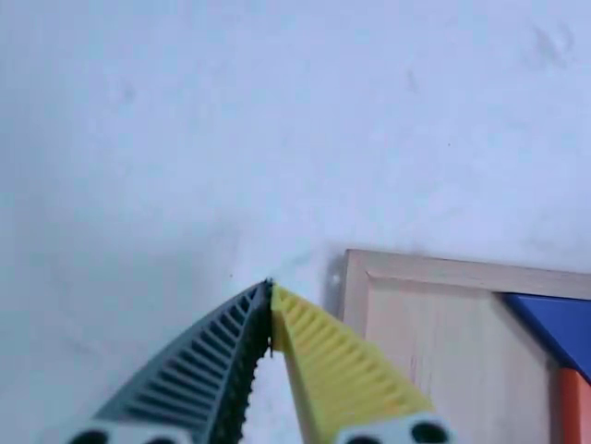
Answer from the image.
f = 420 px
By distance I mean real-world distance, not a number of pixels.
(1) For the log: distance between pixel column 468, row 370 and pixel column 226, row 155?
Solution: about 12.6 cm
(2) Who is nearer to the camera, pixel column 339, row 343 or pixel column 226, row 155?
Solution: pixel column 339, row 343
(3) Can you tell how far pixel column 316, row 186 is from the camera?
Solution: about 17.2 cm
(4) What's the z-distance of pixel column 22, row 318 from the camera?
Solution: about 15.6 cm
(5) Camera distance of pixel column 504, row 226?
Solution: about 17.1 cm
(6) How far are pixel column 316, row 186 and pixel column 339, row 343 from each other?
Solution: about 8.6 cm
